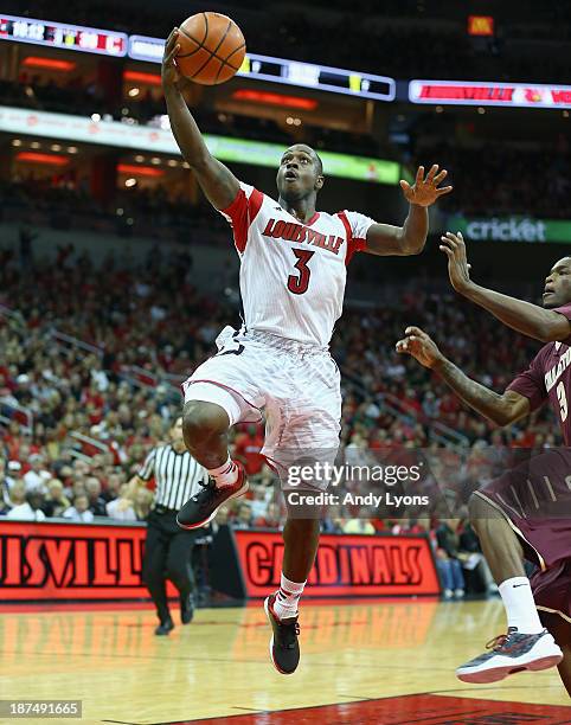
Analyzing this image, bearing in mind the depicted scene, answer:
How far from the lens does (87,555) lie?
15.1 m

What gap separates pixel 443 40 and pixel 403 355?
13.4 metres

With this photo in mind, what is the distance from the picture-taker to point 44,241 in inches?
1211

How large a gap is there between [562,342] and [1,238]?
83.8ft

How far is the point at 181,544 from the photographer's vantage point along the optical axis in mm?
12695

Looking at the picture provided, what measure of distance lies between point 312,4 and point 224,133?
27.4ft

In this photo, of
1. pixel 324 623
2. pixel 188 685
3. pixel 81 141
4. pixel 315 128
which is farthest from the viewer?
pixel 315 128

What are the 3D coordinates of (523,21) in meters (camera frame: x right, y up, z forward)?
(8.48, 12.16, 41.44)

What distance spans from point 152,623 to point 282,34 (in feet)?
88.8

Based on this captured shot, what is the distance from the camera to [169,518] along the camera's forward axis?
1271cm

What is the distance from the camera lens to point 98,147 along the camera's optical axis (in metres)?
34.0

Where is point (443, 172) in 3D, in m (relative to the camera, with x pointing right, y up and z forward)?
(0.88, 1.06, 6.47)

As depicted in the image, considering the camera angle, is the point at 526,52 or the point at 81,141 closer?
the point at 81,141

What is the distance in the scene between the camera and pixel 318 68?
34.1 metres

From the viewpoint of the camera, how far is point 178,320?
93.8 ft

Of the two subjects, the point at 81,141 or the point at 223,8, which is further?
the point at 223,8

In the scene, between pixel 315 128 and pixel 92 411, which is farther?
pixel 315 128

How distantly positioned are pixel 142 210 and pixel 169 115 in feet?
87.7

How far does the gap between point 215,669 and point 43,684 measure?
172 centimetres

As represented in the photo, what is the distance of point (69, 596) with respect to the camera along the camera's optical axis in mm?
15055

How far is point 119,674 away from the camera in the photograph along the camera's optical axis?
927 centimetres

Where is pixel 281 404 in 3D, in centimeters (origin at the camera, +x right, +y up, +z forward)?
(-2, -24, 664)

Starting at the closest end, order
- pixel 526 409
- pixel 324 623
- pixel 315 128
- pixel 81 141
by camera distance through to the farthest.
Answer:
pixel 526 409
pixel 324 623
pixel 81 141
pixel 315 128
